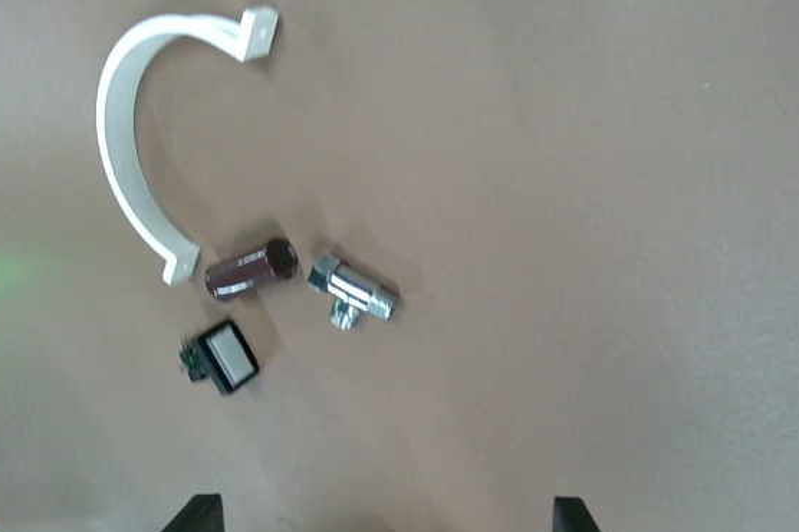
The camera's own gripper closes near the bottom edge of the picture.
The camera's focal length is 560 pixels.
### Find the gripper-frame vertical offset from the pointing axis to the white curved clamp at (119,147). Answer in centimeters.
15.9 up

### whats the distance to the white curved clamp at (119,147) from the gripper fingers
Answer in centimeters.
34.2

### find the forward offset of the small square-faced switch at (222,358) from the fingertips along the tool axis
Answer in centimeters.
25.0

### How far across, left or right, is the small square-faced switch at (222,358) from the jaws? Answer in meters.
0.139 to the left

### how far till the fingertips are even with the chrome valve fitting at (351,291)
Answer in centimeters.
19.5

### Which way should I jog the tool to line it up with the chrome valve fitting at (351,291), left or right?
left

